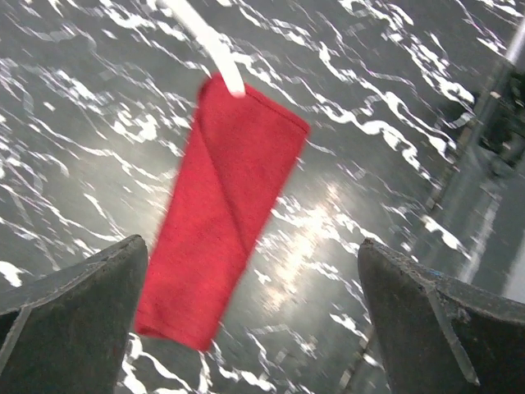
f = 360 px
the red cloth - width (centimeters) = 9.3
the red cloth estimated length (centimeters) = 25.3
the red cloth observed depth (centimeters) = 36.7
